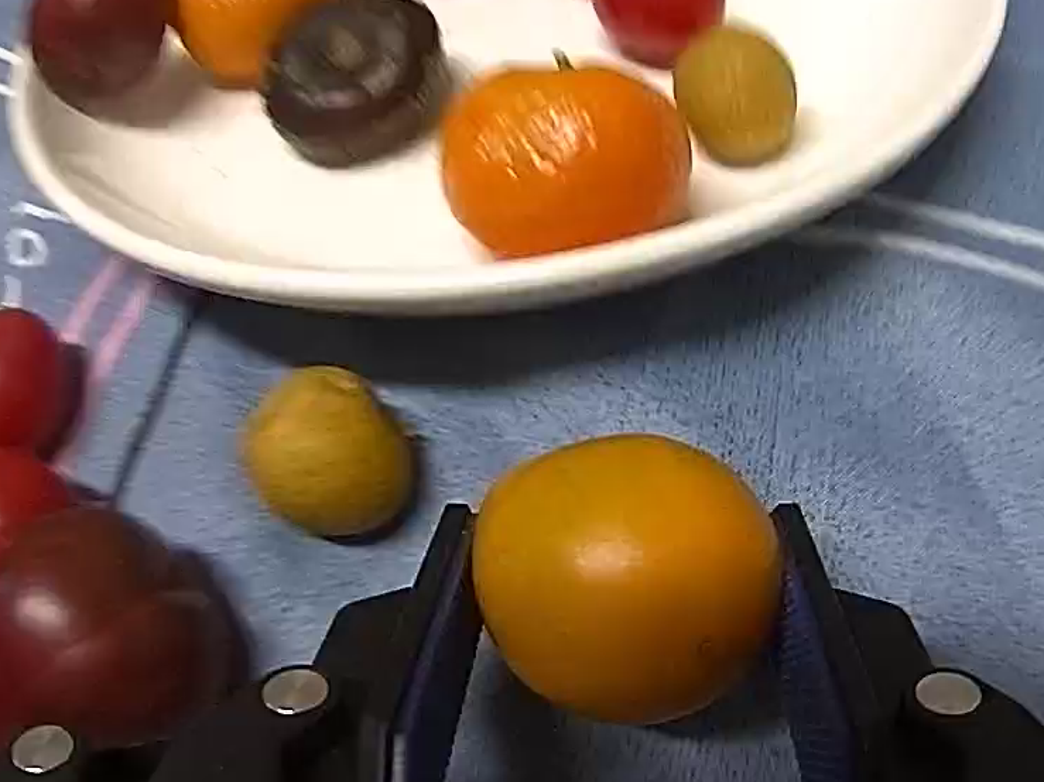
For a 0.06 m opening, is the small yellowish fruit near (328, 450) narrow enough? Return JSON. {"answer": true}
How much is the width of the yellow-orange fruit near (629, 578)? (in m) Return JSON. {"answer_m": 0.038}
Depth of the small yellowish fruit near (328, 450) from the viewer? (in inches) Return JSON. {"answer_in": 5.0}
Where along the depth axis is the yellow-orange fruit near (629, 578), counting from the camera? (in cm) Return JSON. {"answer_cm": 9.7}
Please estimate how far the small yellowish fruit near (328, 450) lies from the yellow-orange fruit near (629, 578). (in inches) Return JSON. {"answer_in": 2.2}
